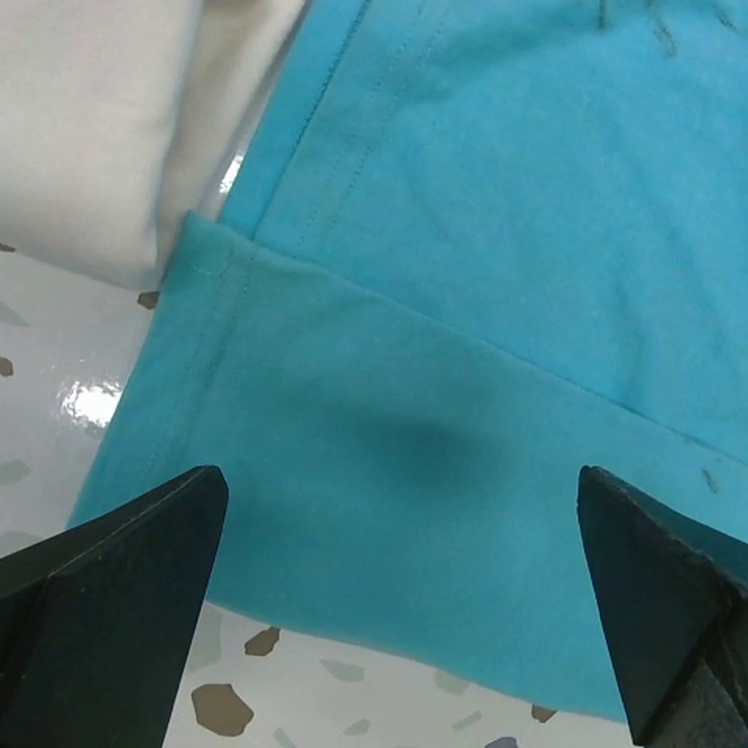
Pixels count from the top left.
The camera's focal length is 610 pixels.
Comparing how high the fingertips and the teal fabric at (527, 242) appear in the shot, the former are lower.
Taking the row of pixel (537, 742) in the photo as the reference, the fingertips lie above it.
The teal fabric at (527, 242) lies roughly 0.086 m from the fingertips.
